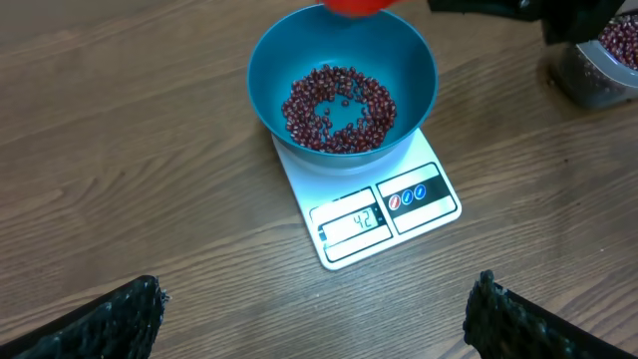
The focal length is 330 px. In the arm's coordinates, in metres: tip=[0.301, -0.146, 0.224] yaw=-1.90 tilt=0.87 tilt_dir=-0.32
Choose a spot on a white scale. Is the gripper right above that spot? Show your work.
White scale: pixel (419, 208)
Going straight down, the gripper lands at: (321, 313)
Offset right in the picture ≈ 0.097 m
Offset up in the picture ≈ 0.097 m
Picture right, in the arm's axes = (cos(yaw), sin(yaw)) = (cos(-1.90), sin(-1.90)) = (-0.323, -0.946)
Picture up, in the arm's axes = (-sin(yaw), cos(yaw)) = (0.946, -0.323)
Move = offset right × picture right + offset up × picture up = 0.097 × (-0.323, -0.946) + 0.097 × (0.946, -0.323) = (0.060, -0.123) m
Target = tip + move = (0.301, -0.146) + (0.060, -0.123) = (0.361, -0.269) m
Length of the move = √(0.060² + (-0.123)²) = 0.137 m
Lined up (within 0.02 m)? 0.137 ≥ 0.02, so no
